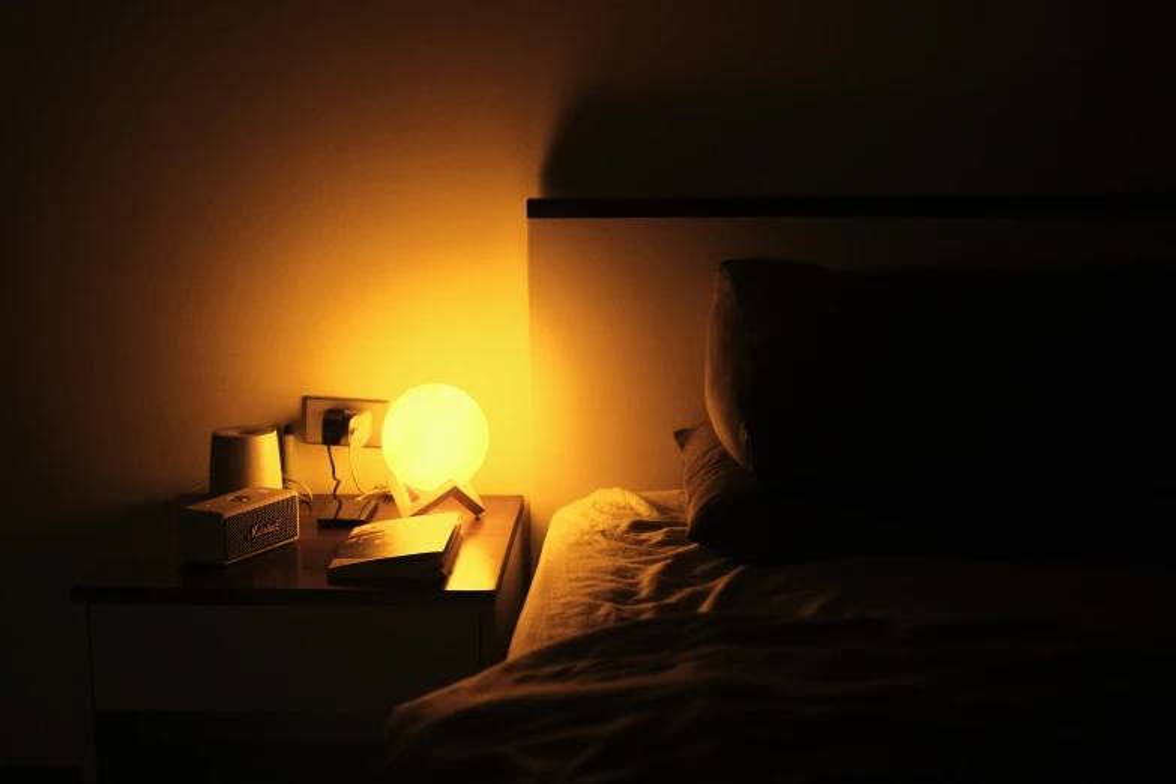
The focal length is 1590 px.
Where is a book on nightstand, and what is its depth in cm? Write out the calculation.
Location: (398, 550)
Endpoints: (328, 566), (460, 536)
Size in the image = sqrt((460 - 328)**2 + (566 - 536)**2) = 135 px
Physical size ~ 17.1 cm
Distance from the camera = focal length * physical size / size in the image = 1590 * 17.1 / 135 = 201.4 cm
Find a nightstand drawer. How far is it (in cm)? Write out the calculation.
Location: (277, 655)
Endpoints: (93, 661), (478, 652)
Size in the image = sqrt((478 - 93)**2 + (661 - 652)**2) = 385 px
Physical size ~ 48.0 cm
Distance from the camera = focal length * physical size / size in the image = 1590 * 48.0 / 385 = 198.2 cm
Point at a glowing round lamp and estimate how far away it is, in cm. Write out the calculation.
Location: (434, 448)
Endpoints: (430, 508), (439, 385)
Size in the image = sqrt((439 - 430)**2 + (508 - 385)**2) = 123 px
Physical size ~ 17.0 cm
Distance from the camera = focal length * physical size / size in the image = 1590 * 17.0 / 123 = 219.8 cm
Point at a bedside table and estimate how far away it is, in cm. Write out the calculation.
Location: (281, 645)
Endpoints: (92, 685), (524, 591)
Size in the image = sqrt((524 - 92)**2 + (685 - 591)**2) = 442 px
Physical size ~ 55.4 cm
Distance from the camera = focal length * physical size / size in the image = 1590 * 55.4 / 442 = 199.3 cm
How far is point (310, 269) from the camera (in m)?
2.37
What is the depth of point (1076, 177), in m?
2.32
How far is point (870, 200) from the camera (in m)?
2.29
